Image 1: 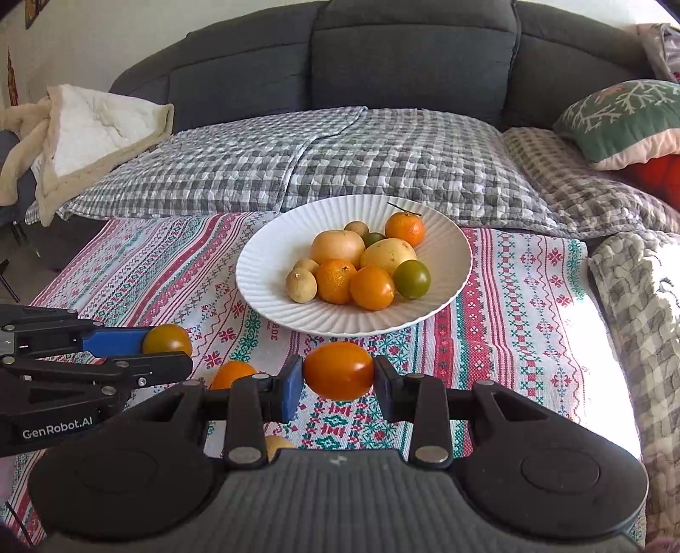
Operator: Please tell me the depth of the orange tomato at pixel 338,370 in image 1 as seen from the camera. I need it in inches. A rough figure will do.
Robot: Around 5 inches.
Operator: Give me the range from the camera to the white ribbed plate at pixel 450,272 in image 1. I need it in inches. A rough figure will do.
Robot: It's 10 inches away.
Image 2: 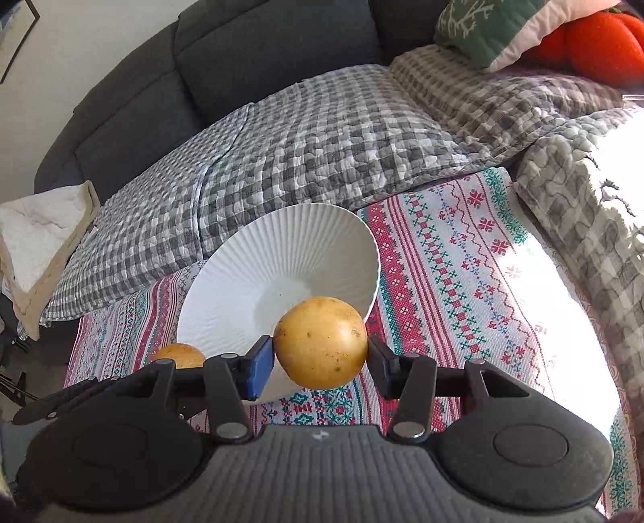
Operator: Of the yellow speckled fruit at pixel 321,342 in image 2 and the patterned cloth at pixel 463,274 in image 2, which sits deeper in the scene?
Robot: The patterned cloth, I'd say.
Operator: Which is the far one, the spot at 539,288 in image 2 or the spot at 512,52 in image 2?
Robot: The spot at 512,52 in image 2, it's more distant.
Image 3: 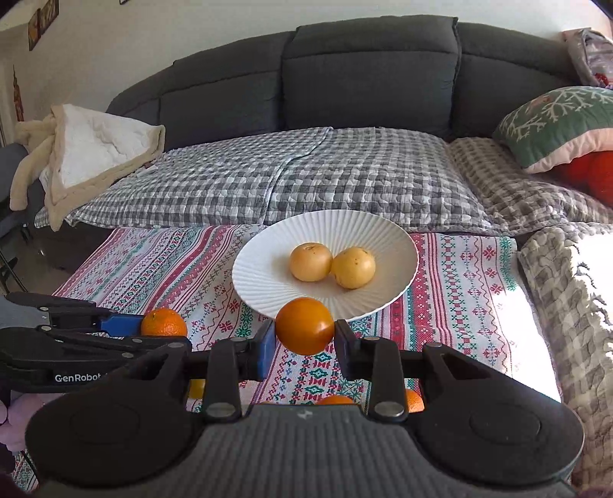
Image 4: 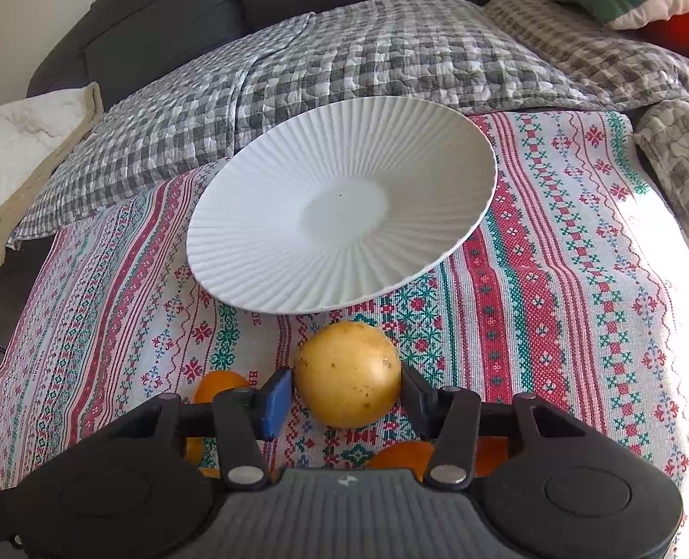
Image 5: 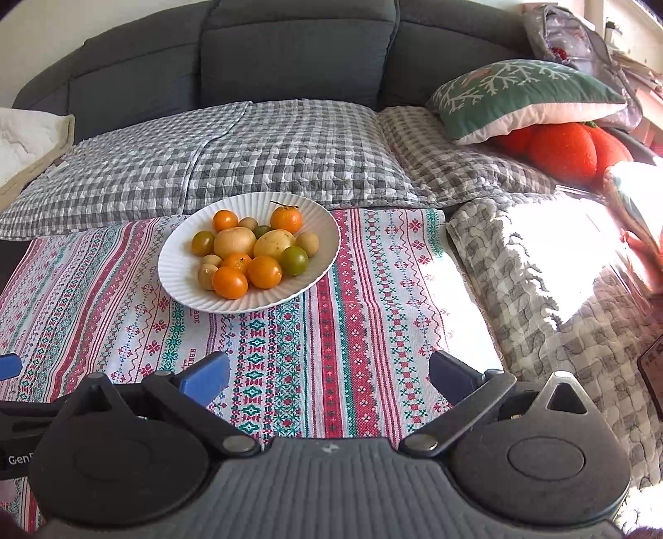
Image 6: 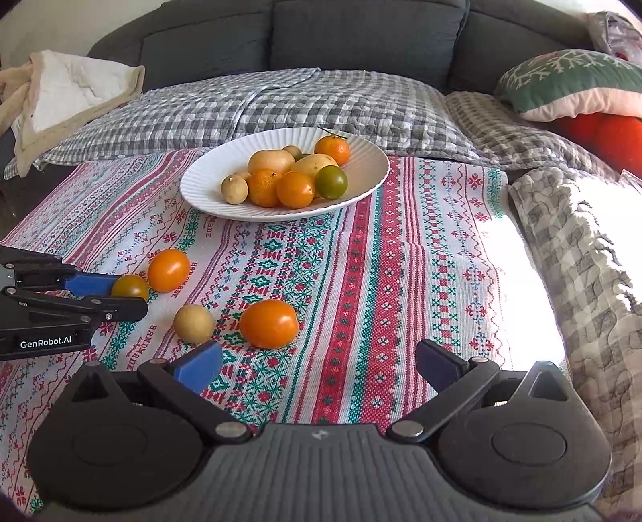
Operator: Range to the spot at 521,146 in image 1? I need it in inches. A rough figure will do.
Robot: Estimated at 22 inches.
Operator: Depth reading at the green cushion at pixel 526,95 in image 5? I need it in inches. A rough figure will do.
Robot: I'd estimate 14 inches.
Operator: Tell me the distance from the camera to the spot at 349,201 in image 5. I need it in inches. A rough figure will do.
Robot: Around 16 inches.
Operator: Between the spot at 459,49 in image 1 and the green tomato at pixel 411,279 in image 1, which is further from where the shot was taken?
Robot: That would be the spot at 459,49 in image 1.
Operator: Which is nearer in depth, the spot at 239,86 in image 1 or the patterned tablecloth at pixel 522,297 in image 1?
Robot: Pretty sure it's the patterned tablecloth at pixel 522,297 in image 1.
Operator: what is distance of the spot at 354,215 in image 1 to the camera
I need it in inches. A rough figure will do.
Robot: It's 14 inches away.
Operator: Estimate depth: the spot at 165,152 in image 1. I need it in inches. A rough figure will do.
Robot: About 29 inches from the camera.
